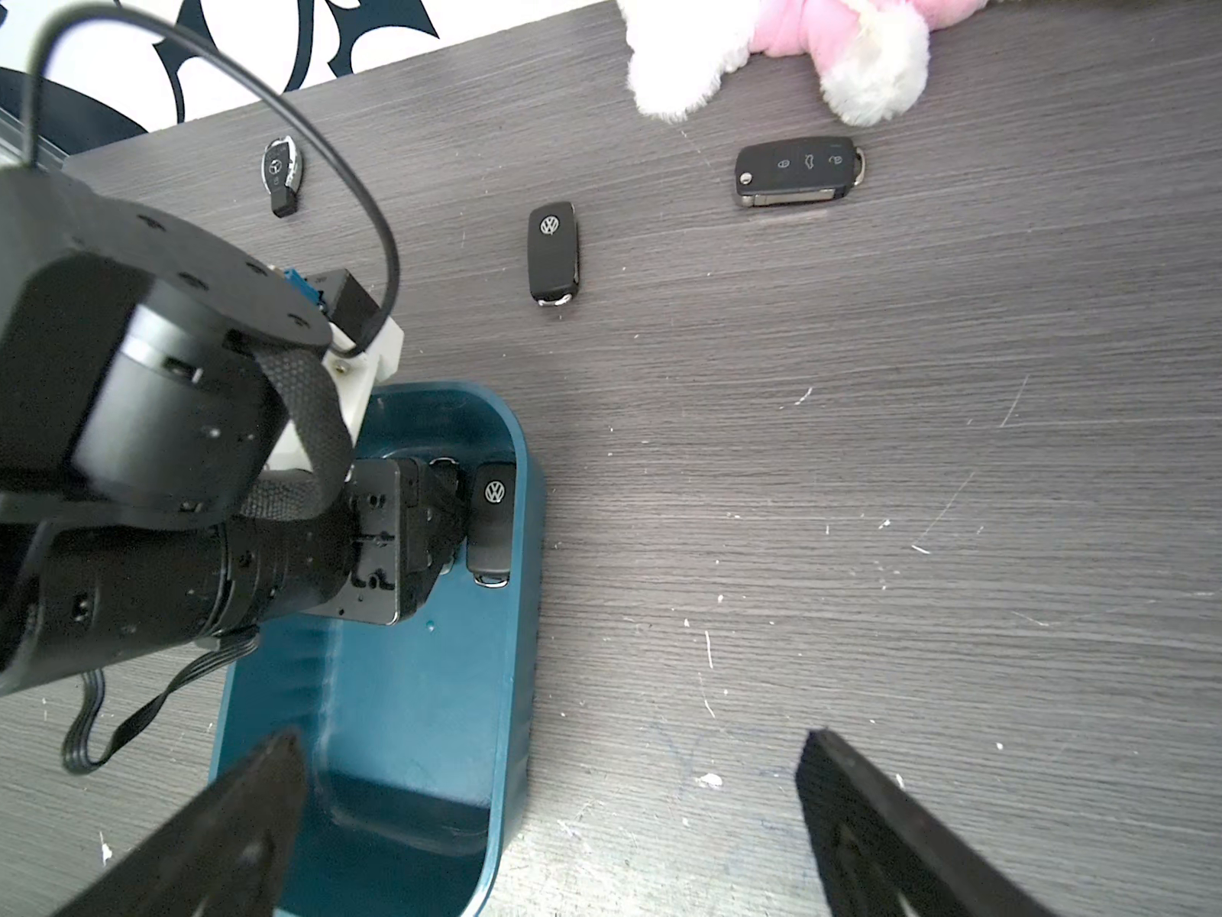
Check whether the car key at (799, 170) measures more than 1 inch from side to side. Return a boolean. true
